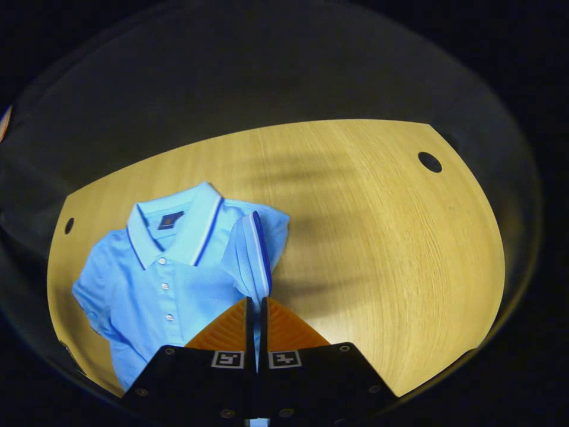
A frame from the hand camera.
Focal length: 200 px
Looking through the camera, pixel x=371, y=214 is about 23.3cm away.
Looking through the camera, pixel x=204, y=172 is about 29.1cm away.
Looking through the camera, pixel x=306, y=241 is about 22.0cm away.
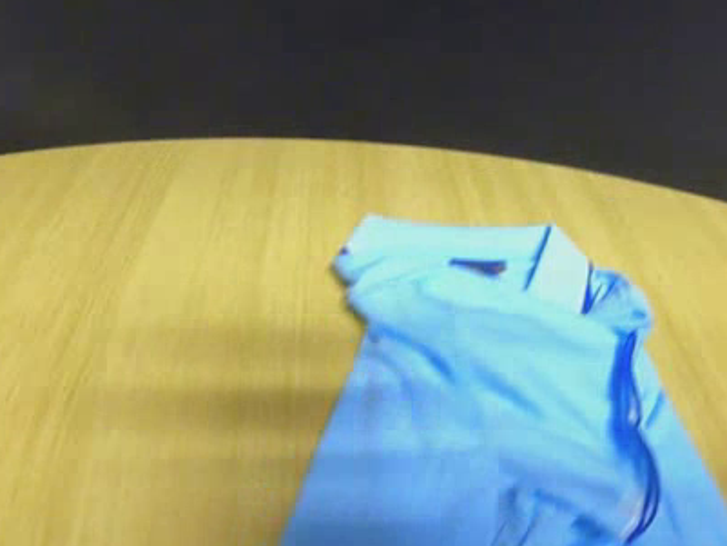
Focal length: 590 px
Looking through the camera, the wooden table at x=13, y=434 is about 26.6cm away.
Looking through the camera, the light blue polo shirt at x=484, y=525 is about 23.2cm away.
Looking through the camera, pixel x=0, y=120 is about 46.7cm away.
